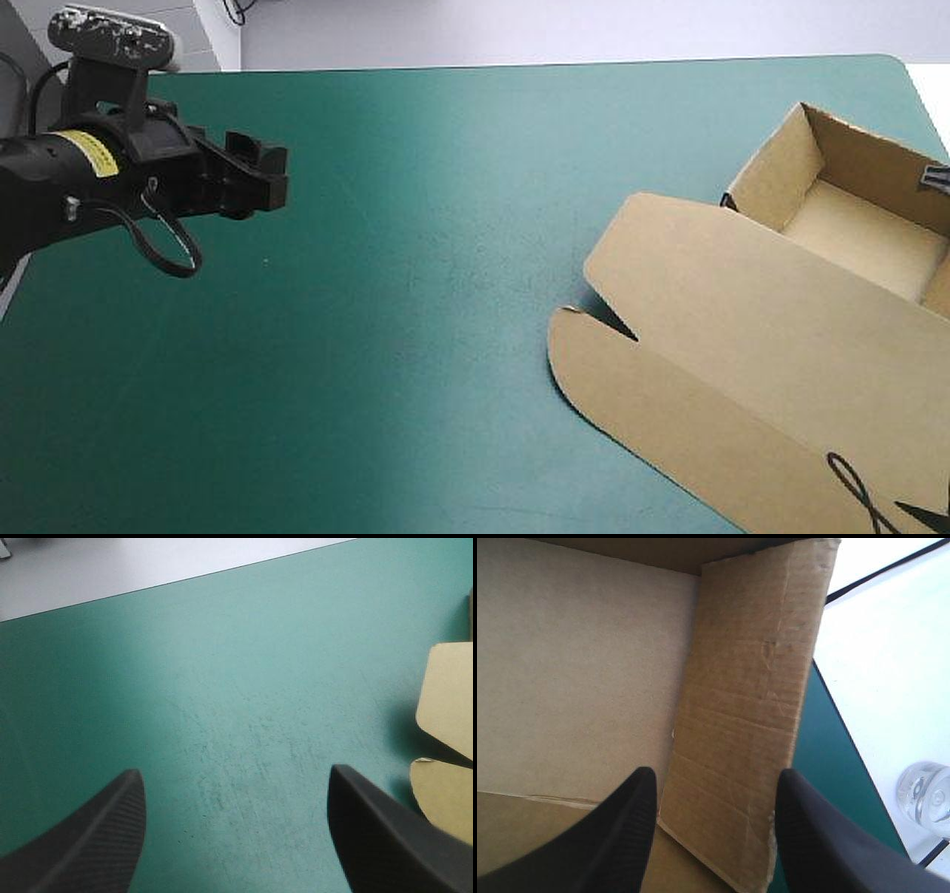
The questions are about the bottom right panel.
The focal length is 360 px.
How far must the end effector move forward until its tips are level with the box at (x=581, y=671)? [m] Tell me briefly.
The approach-axis offset between the TCP and the box at (x=581, y=671) is 0.154 m.

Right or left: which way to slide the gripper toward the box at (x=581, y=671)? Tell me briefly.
The lateral correction needed for the box at (x=581, y=671) is to the left.

